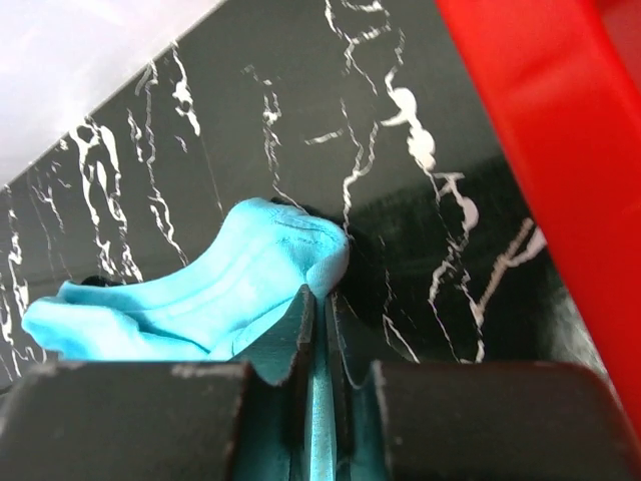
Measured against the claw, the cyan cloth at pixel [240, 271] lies left.
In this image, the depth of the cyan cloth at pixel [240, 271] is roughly 16.7 cm.
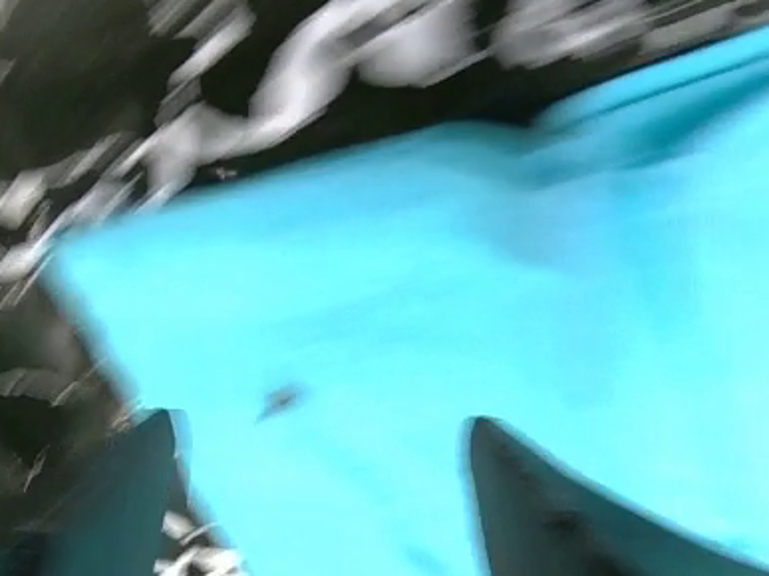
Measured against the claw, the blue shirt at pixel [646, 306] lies right.
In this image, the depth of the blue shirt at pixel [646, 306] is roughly 21.2 cm.
